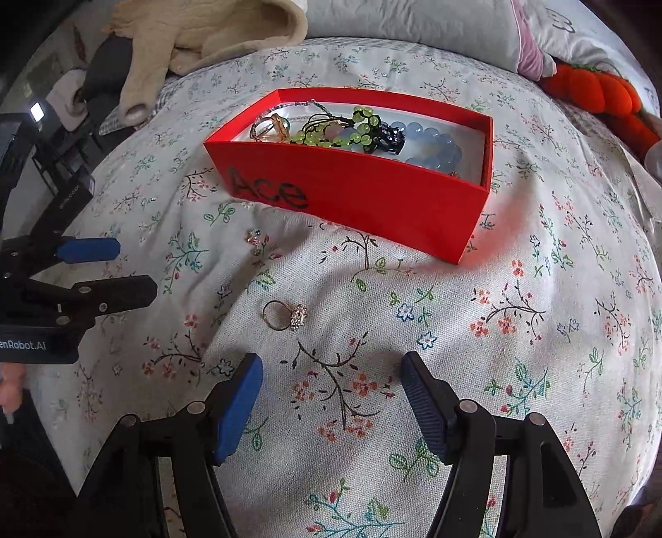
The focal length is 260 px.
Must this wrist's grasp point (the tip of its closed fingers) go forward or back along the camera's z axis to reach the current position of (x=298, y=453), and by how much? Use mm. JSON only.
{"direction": "back", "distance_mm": 31}

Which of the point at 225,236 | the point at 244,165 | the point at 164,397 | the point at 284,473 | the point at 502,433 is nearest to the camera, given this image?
the point at 502,433

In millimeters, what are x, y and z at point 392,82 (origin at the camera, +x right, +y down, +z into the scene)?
(89, -307, 276)

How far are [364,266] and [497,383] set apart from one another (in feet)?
0.321

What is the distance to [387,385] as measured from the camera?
0.367ft

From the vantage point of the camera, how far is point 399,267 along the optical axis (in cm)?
14.0

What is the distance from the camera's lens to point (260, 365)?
0.368 ft

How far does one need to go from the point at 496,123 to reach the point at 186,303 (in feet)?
1.316

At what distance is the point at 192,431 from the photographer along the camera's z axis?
0.061 m

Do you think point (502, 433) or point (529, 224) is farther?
point (529, 224)

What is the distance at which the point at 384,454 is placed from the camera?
0.094m

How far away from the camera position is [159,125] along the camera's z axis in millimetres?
313

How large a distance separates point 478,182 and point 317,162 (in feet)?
0.271

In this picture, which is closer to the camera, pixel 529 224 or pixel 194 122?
pixel 529 224

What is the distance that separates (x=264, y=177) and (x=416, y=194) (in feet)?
0.316

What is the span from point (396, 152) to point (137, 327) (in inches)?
8.03

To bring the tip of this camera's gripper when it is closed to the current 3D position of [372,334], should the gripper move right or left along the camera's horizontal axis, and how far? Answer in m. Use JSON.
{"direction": "right", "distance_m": 0.019}

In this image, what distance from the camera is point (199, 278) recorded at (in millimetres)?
158

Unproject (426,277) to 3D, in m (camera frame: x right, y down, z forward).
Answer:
(0.050, -0.007, 0.128)

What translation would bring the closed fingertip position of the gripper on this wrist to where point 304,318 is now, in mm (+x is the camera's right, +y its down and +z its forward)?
(-15, -22, 1)

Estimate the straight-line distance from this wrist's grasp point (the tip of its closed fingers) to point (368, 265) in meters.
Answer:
0.055

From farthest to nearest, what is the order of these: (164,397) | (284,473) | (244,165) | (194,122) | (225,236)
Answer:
(194,122) > (225,236) > (244,165) > (164,397) > (284,473)

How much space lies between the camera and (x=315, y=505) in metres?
0.082

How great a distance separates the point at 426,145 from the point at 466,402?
0.136 meters

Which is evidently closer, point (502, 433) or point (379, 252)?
point (502, 433)

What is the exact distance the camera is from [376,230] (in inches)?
5.72

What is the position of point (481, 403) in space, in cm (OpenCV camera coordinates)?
(7.5, 5.6, 10.4)
